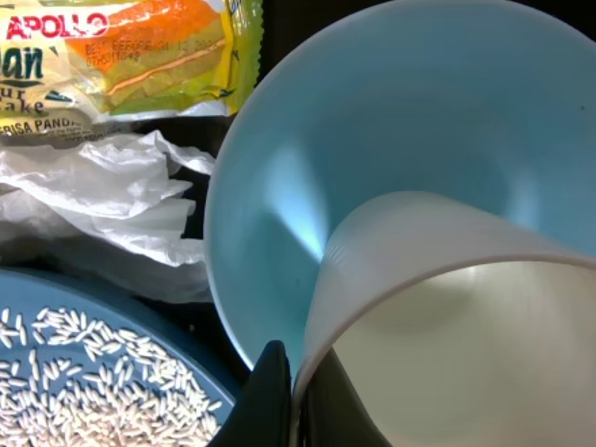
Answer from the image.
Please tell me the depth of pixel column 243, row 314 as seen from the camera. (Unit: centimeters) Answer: about 12.3 centimeters
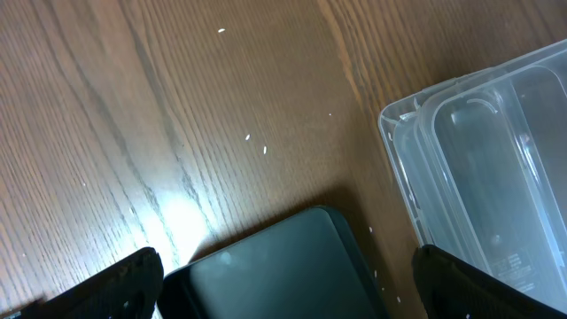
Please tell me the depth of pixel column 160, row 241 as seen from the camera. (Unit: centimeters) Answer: about 29.6 centimeters
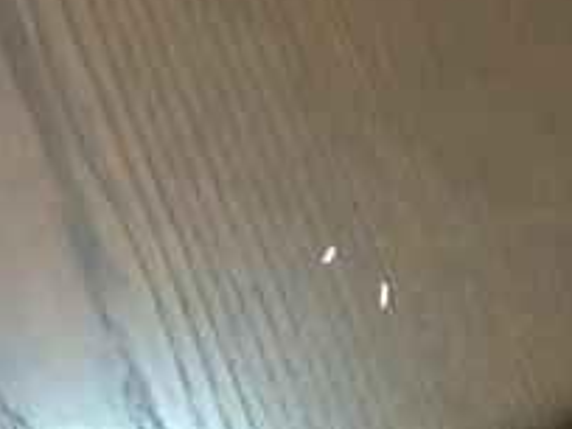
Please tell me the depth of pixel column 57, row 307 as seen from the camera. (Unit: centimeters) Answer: about 31.1 centimeters
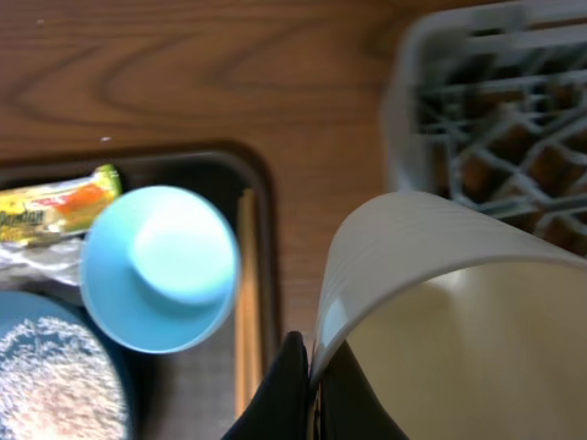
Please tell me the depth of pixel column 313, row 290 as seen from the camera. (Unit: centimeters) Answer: about 32.0 centimeters
